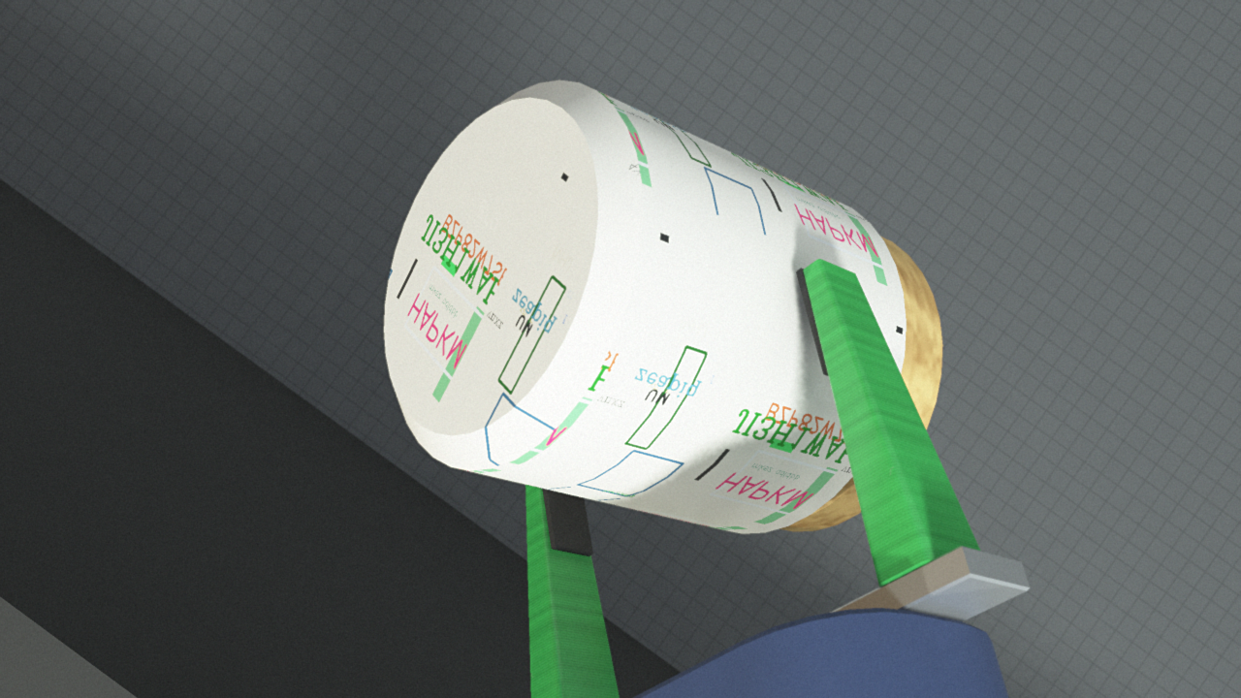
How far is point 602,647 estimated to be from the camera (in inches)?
13.60

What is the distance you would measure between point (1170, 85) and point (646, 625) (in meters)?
0.633

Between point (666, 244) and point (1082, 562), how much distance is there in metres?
1.048

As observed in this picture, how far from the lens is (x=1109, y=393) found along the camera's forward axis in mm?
1259

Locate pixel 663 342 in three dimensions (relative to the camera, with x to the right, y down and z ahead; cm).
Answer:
(0.8, -0.1, 29.2)

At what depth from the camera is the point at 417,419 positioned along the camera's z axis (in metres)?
0.318

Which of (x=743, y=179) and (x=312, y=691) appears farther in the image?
(x=312, y=691)

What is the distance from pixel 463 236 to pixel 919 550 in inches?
4.65

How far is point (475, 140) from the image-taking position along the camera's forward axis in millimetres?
327

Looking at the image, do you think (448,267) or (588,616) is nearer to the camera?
(448,267)

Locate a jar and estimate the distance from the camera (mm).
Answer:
(636,317), 286 mm

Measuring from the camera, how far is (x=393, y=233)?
4.158 feet

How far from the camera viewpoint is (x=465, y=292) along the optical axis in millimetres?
316

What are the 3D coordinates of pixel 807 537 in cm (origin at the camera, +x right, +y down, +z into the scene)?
(15.4, 15.6, 125.0)

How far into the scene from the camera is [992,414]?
49.52 inches

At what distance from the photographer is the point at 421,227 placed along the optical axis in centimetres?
33.5

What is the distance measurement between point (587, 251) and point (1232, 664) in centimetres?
111.9

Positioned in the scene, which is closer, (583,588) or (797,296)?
(797,296)
